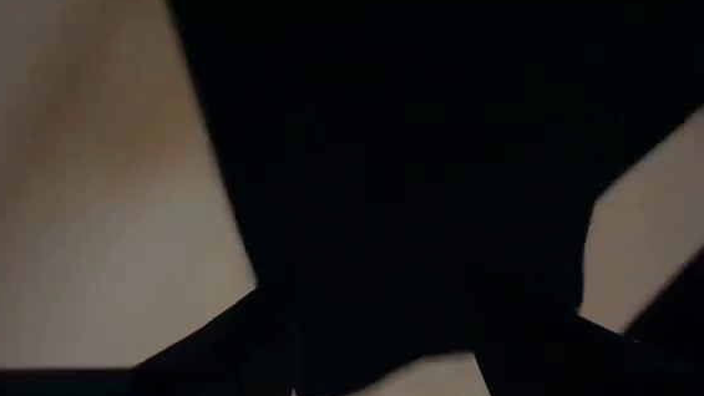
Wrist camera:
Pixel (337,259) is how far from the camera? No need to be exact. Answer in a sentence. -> The distance between the lens and pixel (337,259) is 18 centimetres.
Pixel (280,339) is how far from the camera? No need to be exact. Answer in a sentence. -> The distance between the lens and pixel (280,339) is 8 centimetres.
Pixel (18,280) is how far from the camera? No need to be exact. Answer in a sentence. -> The distance between the lens and pixel (18,280) is 14 centimetres.
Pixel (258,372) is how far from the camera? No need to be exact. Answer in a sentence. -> The distance between the lens and pixel (258,372) is 7 centimetres.
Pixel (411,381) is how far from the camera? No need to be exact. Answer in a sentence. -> The distance between the lens and pixel (411,381) is 22 centimetres.
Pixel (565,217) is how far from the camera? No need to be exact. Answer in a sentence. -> The distance between the lens and pixel (565,217) is 21 centimetres.
